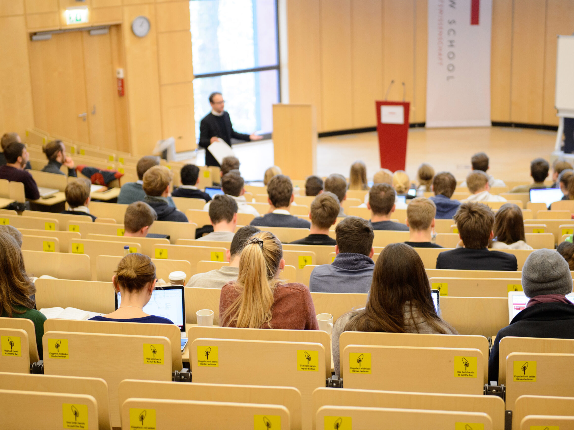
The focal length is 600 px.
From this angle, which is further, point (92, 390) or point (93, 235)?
point (93, 235)

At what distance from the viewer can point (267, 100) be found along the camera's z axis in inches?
542

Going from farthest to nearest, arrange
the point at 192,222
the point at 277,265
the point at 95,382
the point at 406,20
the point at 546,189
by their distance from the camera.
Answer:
the point at 406,20, the point at 546,189, the point at 192,222, the point at 277,265, the point at 95,382

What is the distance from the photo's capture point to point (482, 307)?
322 cm

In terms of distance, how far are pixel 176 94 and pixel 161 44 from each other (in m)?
0.92

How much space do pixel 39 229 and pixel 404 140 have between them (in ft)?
21.9

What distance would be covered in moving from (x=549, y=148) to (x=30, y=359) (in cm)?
1180

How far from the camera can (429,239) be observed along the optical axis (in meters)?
4.43

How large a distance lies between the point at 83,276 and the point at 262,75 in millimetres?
10315

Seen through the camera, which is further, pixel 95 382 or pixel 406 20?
pixel 406 20

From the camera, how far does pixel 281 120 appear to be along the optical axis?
9.86 m

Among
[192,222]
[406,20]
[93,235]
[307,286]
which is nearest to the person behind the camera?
[307,286]

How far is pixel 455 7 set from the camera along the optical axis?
14040mm

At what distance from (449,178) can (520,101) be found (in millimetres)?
9305

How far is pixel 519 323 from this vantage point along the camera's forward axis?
275cm

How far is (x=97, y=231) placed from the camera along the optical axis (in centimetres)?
492

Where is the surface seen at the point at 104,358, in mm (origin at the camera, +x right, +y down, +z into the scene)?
(-778, 615, 2567)

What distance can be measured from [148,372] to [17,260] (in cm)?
91

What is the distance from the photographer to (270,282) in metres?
2.80

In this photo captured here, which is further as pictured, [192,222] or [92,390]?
[192,222]

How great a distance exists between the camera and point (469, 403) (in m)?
2.07

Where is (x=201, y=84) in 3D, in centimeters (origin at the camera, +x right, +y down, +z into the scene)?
(-180, -275, 1271)

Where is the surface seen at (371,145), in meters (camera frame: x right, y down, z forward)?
(1.88, -1.54, 13.39)
